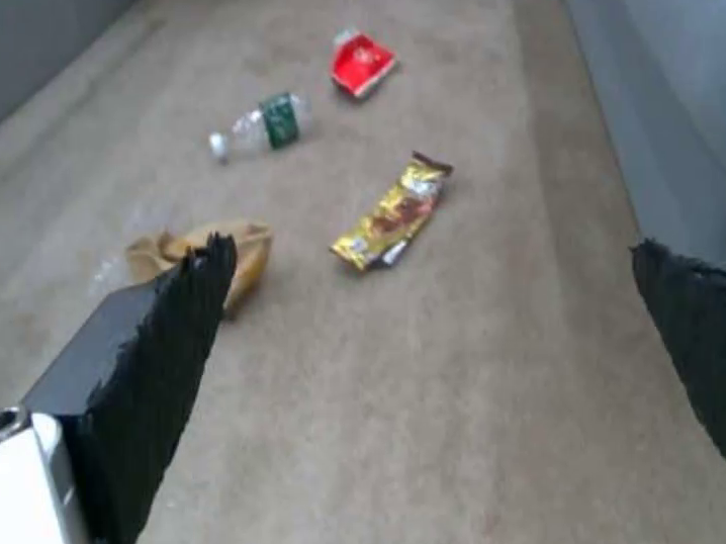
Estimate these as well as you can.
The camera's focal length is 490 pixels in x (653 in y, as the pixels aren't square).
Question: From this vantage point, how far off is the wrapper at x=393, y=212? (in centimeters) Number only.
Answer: 71

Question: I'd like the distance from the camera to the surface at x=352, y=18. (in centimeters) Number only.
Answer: 124

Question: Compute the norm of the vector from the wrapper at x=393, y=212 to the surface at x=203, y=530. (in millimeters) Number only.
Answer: 390

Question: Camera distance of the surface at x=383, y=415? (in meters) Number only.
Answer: 0.52

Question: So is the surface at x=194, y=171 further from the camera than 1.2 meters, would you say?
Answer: No

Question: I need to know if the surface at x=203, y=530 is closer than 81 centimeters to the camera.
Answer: Yes

